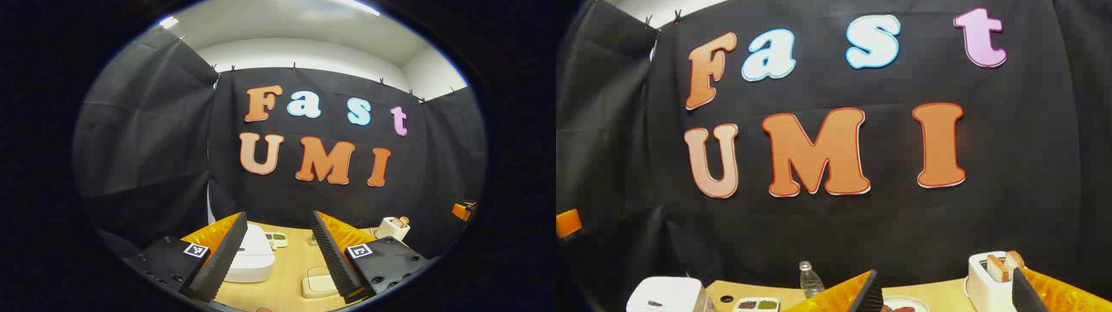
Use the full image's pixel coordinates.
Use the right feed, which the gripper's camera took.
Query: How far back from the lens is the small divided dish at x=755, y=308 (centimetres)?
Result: 77.8
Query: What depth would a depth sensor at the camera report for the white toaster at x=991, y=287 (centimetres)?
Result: 45.4
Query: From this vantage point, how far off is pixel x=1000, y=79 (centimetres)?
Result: 79.0
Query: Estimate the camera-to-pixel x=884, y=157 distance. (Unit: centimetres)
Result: 88.5
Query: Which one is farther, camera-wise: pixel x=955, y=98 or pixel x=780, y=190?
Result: pixel x=780, y=190
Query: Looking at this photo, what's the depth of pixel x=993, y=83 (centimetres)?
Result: 79.6
